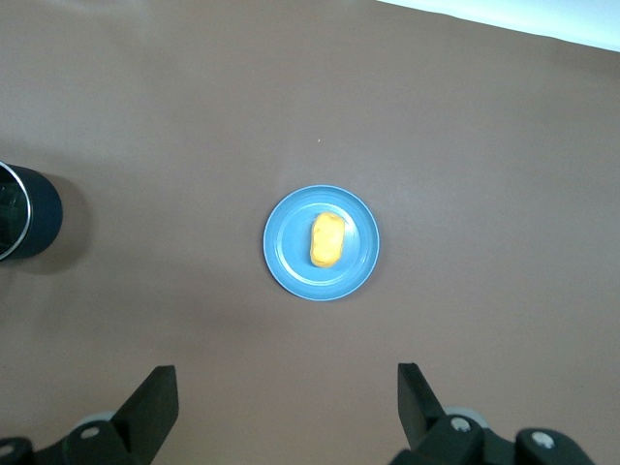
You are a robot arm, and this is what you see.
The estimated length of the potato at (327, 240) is 9 cm.
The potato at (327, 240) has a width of 5 cm.
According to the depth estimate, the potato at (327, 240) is 62 cm from the camera.
